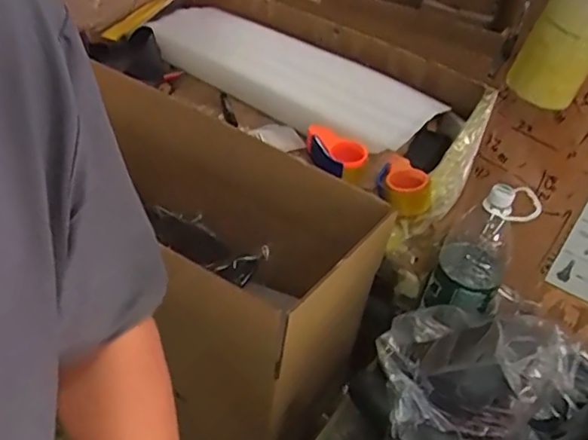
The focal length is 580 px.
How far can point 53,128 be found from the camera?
26.6 centimetres

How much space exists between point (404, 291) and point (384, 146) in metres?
0.282

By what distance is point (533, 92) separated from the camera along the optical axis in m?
0.713

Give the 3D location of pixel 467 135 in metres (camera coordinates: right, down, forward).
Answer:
(0.333, -0.162, 1.108)

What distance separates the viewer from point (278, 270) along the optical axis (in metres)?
1.098

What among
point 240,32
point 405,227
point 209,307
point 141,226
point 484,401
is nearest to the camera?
point 141,226

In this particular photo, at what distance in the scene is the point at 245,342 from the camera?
2.538 ft

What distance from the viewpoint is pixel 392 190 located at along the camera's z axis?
1032 mm

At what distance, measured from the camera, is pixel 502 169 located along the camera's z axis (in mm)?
787

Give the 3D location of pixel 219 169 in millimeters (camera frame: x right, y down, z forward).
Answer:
(-144, -97, 1114)

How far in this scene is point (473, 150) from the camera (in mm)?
1068

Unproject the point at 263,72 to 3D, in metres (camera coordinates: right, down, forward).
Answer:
(-0.071, -0.344, 1.343)

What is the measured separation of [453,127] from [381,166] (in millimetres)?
204

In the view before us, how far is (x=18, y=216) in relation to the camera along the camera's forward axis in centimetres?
25.8

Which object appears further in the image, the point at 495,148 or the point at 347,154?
the point at 347,154

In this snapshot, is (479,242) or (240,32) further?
(240,32)

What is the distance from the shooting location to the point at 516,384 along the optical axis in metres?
0.639

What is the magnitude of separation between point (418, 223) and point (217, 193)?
0.393m

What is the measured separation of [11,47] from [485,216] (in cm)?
67.0

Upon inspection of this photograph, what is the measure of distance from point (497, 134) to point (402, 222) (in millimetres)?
285

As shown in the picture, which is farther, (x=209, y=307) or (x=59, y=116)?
(x=209, y=307)

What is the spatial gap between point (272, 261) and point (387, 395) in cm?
41.2

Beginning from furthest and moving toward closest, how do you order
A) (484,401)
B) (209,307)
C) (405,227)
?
(405,227) > (209,307) > (484,401)
